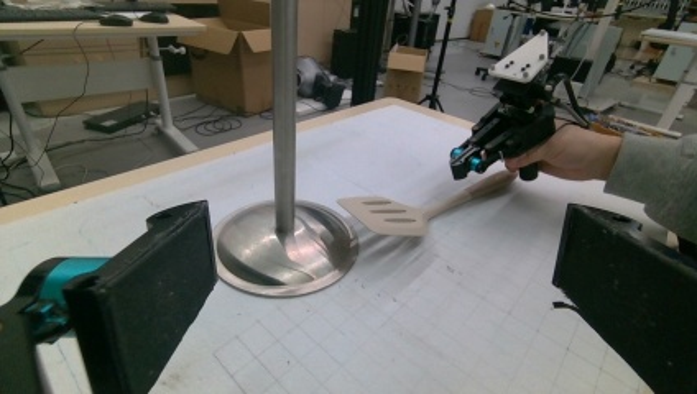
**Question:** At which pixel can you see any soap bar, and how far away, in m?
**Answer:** not in view

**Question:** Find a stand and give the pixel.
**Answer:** column 265, row 253

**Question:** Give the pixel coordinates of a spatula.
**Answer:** column 387, row 215

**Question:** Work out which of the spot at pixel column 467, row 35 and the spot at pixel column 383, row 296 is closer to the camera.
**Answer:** spot at pixel column 383, row 296

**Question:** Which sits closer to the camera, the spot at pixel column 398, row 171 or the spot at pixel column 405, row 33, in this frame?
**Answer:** spot at pixel column 398, row 171

